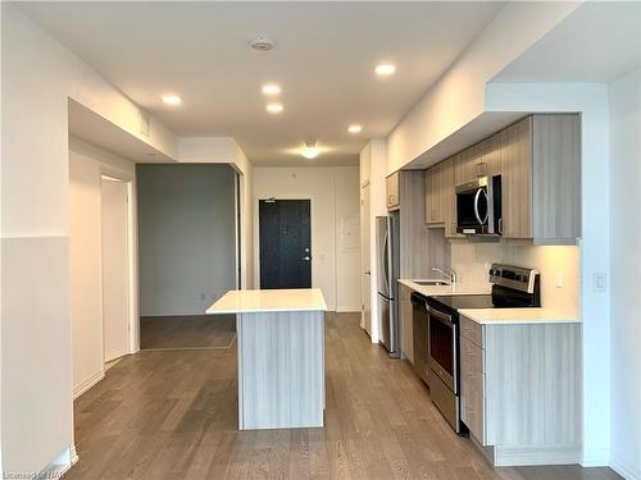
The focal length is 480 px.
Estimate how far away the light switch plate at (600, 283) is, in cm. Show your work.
Edges: (600, 271), (600, 291)
True span: about 11.8 cm
Span in the image = 291 - 271 = 20 px
Distance from the camera = focal length * true span / span in the image = 480 * 11.8 / 20 = 283.2 cm
